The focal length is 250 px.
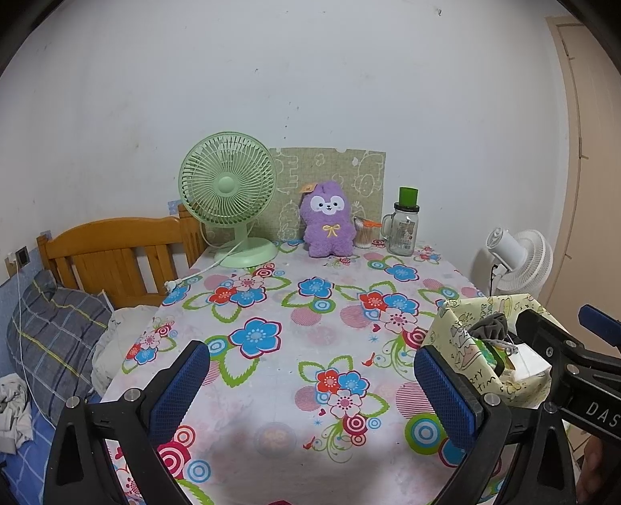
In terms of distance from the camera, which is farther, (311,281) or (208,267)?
(208,267)

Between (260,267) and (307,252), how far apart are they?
15.1 cm

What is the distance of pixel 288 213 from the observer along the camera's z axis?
75.5cm

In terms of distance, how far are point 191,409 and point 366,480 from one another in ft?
0.720

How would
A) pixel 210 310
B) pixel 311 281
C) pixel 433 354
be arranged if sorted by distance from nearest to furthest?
pixel 433 354, pixel 210 310, pixel 311 281

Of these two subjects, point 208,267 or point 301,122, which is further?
point 301,122

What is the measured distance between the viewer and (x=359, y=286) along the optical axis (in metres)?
0.515

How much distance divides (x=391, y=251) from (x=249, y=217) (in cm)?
40.2

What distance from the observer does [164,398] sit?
0.199 ft

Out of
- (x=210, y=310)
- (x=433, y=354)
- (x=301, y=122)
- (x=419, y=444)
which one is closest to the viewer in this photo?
(x=433, y=354)

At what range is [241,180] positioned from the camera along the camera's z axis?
48.9cm

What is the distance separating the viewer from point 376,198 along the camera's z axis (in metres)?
0.754

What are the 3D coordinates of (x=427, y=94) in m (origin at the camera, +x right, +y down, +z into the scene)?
(0.380, -0.528, 0.624)

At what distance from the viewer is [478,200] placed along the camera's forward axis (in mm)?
766

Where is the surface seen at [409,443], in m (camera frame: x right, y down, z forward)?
(0.109, 0.206, 0.193)

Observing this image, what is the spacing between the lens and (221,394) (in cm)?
26.0

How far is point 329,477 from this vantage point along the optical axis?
0.166 meters

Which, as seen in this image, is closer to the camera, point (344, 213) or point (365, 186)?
point (344, 213)

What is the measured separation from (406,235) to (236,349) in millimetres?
523

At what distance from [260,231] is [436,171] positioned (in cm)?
61.6

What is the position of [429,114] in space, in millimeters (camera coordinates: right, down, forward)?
(387, -462, 651)

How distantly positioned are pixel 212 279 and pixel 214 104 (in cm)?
51.8

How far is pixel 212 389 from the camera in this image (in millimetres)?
266
